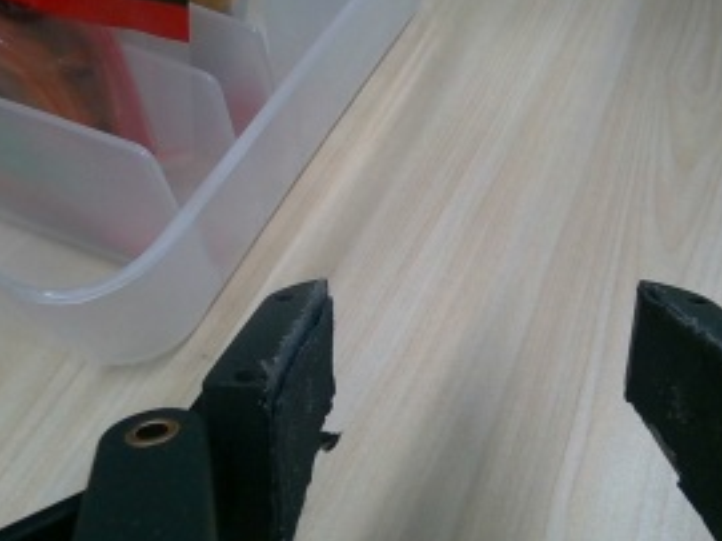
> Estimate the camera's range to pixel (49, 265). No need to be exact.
19 cm
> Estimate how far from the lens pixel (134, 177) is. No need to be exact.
14 cm
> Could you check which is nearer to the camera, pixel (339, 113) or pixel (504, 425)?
Pixel (504, 425)
